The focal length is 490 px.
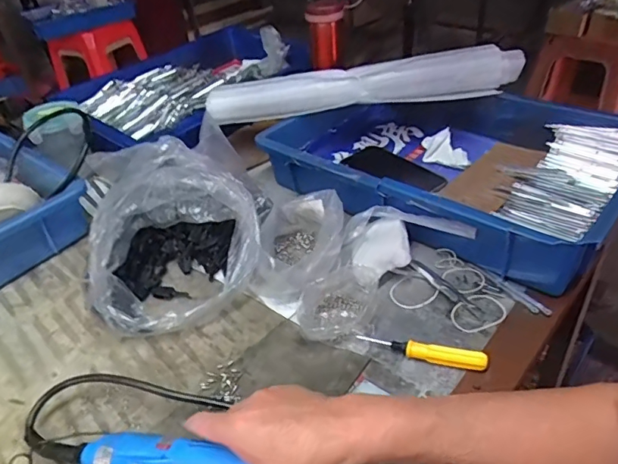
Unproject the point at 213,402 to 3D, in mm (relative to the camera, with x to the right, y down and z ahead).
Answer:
(-81, 144, 414)

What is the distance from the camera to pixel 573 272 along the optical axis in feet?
1.504

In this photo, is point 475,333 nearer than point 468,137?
Yes

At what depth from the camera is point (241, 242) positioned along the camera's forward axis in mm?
527

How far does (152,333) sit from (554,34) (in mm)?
1271

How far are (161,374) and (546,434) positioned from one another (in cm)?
32.7

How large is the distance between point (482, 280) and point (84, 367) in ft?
1.335

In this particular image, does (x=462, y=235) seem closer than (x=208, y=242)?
Yes

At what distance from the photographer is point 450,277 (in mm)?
522

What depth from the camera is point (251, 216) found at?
522 millimetres

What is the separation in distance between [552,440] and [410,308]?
0.210 m

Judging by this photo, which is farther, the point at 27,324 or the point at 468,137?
the point at 468,137

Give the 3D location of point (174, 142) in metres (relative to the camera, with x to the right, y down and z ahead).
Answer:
(-0.153, -0.101, 0.557)

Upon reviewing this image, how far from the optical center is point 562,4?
3.778 feet

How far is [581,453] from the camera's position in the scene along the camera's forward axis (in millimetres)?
290

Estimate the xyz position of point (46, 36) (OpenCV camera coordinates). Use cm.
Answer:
(-99.8, -74.5, 186.1)

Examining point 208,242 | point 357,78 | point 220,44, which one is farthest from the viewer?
point 220,44

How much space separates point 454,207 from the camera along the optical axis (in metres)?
0.483

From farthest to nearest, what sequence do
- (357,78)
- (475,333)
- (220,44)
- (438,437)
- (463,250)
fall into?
1. (220,44)
2. (357,78)
3. (463,250)
4. (475,333)
5. (438,437)

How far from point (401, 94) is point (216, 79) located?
0.319 metres

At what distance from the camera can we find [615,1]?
1113 millimetres

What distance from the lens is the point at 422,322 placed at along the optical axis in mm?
478

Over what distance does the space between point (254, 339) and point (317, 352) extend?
0.224ft
